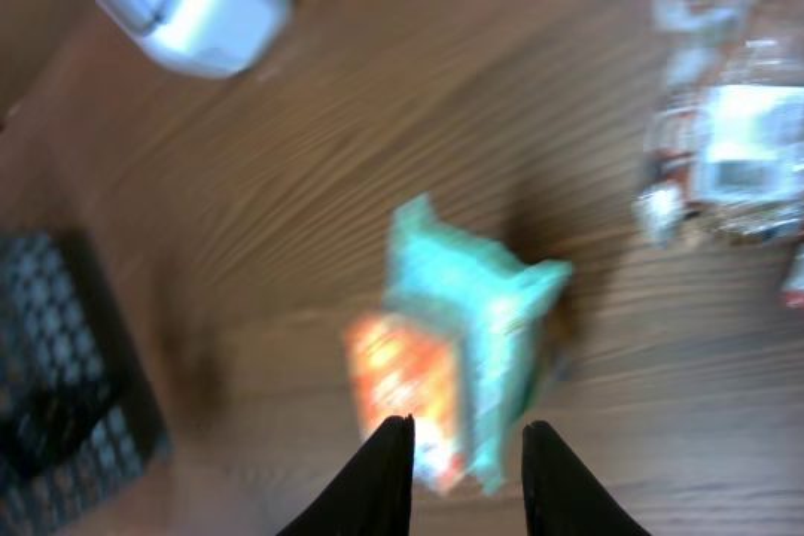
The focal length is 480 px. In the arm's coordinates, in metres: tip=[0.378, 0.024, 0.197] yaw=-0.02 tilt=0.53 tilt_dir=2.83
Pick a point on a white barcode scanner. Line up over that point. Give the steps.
White barcode scanner: pixel (206, 37)
Spot straight below the gripper: (657, 239)
Offset right in the picture ≈ -0.312 m
Offset up in the picture ≈ 0.120 m
Picture right, in the arm's axes = (cos(yaw), sin(yaw)) = (cos(-0.02), sin(-0.02)) = (1.000, -0.020)
Picture up, in the arm's axes = (-sin(yaw), cos(yaw)) = (0.020, 1.000)
Move = offset right * picture right + offset up * picture up = -0.312 * (1.000, -0.020) + 0.120 * (0.020, 1.000) = (-0.310, 0.126) m
New position = tip + move = (0.378, 0.024) + (-0.310, 0.126) = (0.068, 0.150) m
Length of the move = sqrt((-0.310)^2 + 0.126^2) = 0.335 m
Lined up already (within 0.02 m)? 0.335 >= 0.02, so no
